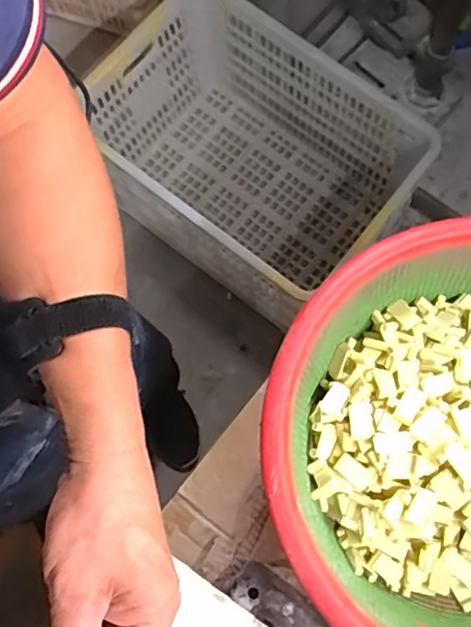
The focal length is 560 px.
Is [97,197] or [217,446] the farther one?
[217,446]

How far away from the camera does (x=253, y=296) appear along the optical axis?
1179mm

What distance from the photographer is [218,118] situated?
55.29 inches

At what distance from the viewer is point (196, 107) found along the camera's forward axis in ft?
4.635

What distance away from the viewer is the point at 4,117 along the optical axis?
314mm

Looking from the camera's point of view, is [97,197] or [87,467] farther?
[97,197]

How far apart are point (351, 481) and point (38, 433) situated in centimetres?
30.8

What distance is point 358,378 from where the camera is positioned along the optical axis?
1.890ft

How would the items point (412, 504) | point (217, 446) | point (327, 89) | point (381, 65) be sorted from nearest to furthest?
point (412, 504)
point (217, 446)
point (327, 89)
point (381, 65)

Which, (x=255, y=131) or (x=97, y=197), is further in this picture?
(x=255, y=131)

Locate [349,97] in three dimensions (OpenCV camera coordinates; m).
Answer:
(0.229, -0.421, 1.113)

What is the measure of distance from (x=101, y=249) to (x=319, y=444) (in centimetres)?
33.5

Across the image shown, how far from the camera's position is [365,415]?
0.549 meters

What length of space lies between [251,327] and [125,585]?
974 mm

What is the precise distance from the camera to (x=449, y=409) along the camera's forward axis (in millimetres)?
529

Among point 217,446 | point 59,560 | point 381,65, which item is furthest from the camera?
point 381,65

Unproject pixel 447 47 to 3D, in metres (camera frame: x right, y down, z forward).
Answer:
(0.486, -0.597, 1.271)

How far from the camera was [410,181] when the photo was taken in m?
1.006

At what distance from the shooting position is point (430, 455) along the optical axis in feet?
1.712

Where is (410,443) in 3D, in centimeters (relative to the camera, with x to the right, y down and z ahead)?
(17.4, 12.9, 52.9)

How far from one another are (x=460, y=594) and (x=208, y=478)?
299mm

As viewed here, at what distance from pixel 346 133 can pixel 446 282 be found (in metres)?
0.700

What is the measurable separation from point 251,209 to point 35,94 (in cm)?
102.1
